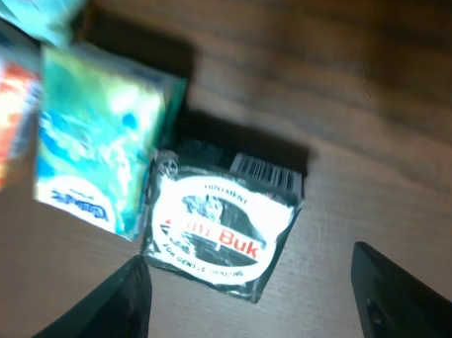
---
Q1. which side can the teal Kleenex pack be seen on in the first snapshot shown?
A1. left

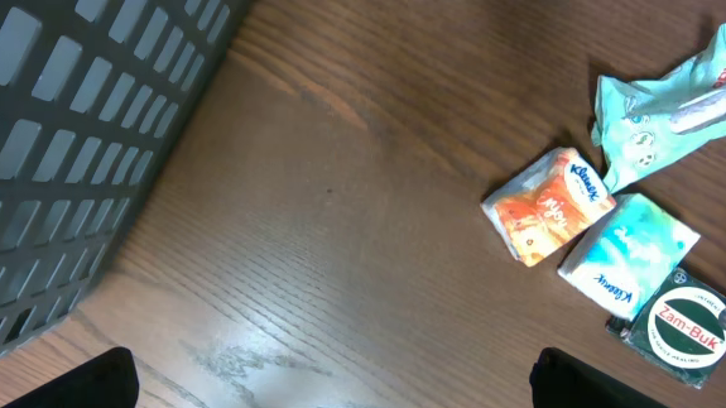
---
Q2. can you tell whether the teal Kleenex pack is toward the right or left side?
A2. right

